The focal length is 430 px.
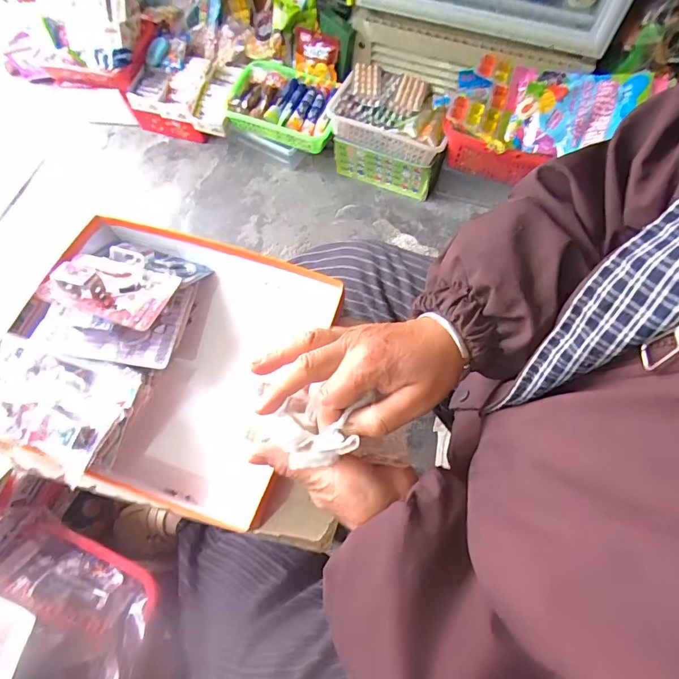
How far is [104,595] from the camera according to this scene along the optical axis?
488mm

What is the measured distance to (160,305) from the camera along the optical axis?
425 millimetres

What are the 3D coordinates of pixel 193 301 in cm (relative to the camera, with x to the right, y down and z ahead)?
(-15.6, -4.0, 46.2)

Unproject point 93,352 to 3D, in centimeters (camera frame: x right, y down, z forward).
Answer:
(-24.3, 1.3, 42.7)

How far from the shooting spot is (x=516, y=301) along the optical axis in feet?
0.958

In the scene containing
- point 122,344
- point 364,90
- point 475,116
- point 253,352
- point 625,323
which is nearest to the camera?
point 625,323

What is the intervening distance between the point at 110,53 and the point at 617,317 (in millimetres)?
1195

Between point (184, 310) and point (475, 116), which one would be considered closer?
point (184, 310)

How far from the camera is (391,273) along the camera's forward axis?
1.784 feet

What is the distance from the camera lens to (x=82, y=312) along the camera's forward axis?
42.8 centimetres

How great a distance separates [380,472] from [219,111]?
983mm

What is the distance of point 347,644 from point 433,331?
0.674 ft

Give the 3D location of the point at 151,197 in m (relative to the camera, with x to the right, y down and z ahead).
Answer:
(-0.513, -0.388, 1.180)

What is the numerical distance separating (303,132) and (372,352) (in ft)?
2.809

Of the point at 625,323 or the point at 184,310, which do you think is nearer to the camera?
the point at 625,323

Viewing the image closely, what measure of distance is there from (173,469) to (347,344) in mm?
234

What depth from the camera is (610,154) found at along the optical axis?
0.312 metres

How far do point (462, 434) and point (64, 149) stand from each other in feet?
4.352

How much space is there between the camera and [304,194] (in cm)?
107.3

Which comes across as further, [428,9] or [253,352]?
[428,9]

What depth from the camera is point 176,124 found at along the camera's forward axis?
1071mm

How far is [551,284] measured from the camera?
294 mm

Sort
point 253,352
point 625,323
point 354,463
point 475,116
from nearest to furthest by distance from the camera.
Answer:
point 625,323
point 354,463
point 253,352
point 475,116
